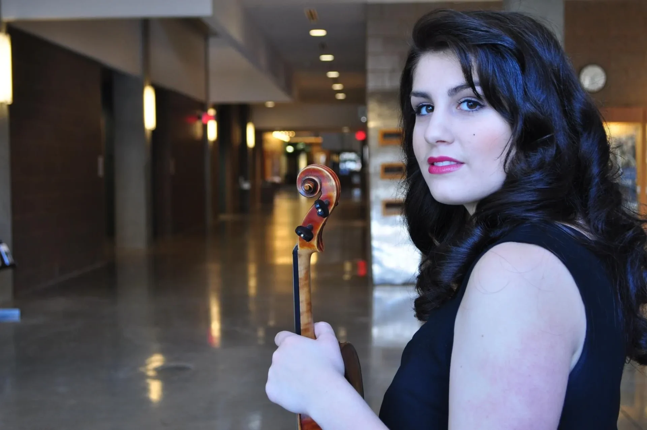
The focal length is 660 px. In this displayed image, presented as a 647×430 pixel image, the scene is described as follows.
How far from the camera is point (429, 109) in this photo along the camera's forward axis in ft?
3.31

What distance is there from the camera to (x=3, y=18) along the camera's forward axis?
5484 mm

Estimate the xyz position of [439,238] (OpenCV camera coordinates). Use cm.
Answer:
(22, 5, 125)

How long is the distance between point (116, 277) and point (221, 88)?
6865 mm

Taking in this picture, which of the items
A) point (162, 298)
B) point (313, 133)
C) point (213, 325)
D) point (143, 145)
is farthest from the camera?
point (313, 133)

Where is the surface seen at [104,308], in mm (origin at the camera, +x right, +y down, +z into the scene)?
(-1821, 779, 5457)

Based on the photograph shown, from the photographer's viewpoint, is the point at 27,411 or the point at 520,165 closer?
the point at 520,165

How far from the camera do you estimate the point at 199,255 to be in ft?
29.1

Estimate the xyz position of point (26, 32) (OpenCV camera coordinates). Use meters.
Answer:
(-2.76, -1.69, 6.09)

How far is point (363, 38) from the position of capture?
9547 millimetres

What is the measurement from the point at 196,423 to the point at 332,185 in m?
2.27

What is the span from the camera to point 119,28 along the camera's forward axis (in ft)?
26.6

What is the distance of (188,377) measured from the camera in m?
3.65

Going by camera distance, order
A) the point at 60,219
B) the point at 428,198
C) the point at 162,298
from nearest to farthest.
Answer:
the point at 428,198
the point at 162,298
the point at 60,219

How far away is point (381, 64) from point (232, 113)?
10947 millimetres

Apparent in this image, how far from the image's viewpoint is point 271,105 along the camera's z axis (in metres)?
18.9

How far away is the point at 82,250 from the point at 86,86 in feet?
6.30

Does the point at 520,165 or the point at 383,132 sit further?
the point at 383,132

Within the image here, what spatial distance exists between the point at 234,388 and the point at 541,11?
2.96m

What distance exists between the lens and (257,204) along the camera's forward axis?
2073 cm

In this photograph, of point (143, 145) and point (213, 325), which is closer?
point (213, 325)

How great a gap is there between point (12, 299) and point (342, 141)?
25.7m

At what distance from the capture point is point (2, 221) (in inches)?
224
